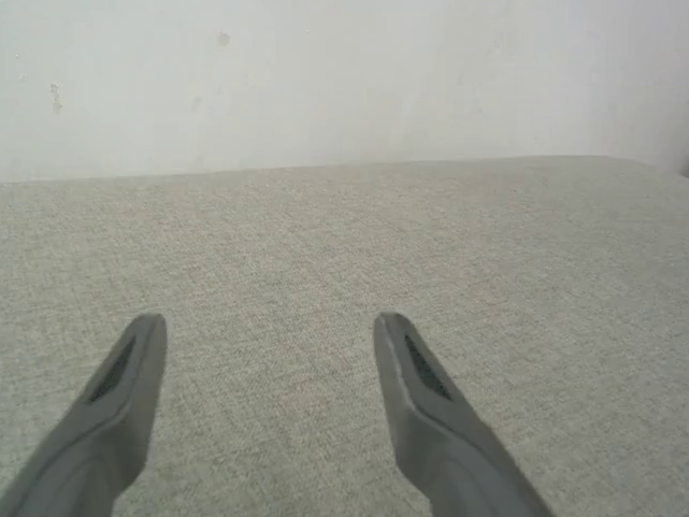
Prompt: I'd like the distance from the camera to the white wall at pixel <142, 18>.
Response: 0.343 meters

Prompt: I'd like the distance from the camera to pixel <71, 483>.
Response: 0.061 meters

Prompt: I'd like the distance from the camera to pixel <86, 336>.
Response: 0.163 meters

